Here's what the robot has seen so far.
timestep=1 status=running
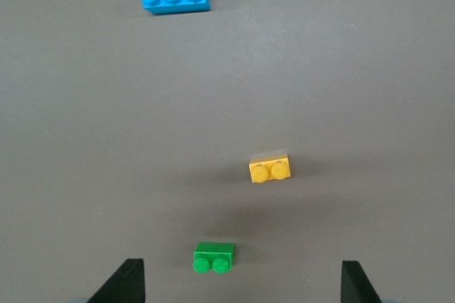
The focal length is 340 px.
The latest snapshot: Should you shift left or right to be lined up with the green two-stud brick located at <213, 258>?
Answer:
left
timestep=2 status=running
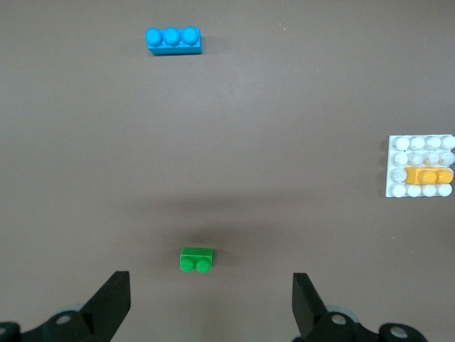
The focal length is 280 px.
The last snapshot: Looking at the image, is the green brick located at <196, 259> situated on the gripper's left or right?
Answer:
left
